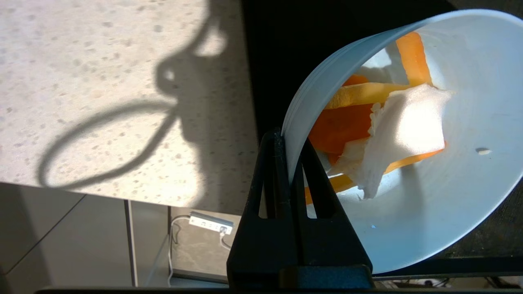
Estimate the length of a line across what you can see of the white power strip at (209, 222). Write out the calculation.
Actual span ≈ 20.9 cm
Endpoints: (190, 217), (232, 228)
Span in pixels = sqrt((232 - 190)^2 + (228 - 217)^2) = 43 px
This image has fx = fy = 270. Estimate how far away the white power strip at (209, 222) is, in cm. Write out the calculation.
Distance = focal length * actual span / span in pixels = 270 * 20.9 / 43 = 131.2 cm
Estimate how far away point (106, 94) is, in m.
0.172
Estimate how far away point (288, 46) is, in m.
0.150
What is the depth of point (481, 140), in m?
0.141
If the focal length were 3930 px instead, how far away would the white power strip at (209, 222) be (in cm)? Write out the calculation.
Distance = focal length * actual span / span in pixels = 3930 * 20.9 / 43 = 1910.2 cm
